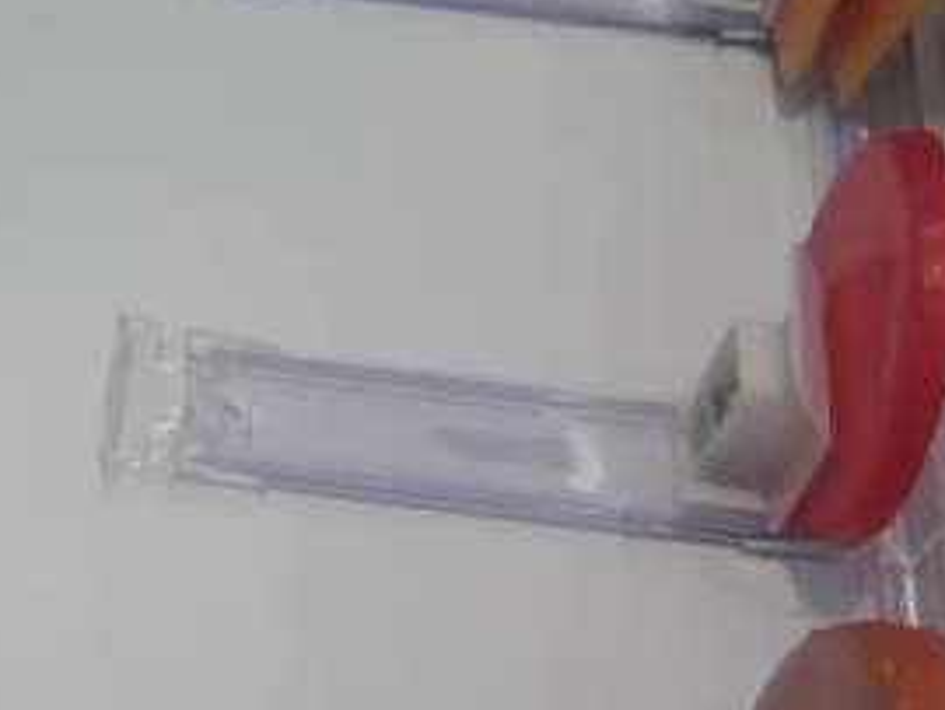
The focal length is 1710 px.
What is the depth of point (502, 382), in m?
0.388
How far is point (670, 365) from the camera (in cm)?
39.4
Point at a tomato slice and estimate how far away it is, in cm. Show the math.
Position in the image: (887, 250)
Edge pixels: (868, 535), (894, 133)
Span in pixels = sqrt((894 - 868)**2 + (535 - 133)**2) = 403 px
Physical span ~ 7.6 cm
Distance from the camera = focal length * physical span / span in pixels = 1710 * 7.6 / 403 = 32.2 cm
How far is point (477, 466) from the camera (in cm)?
37.7
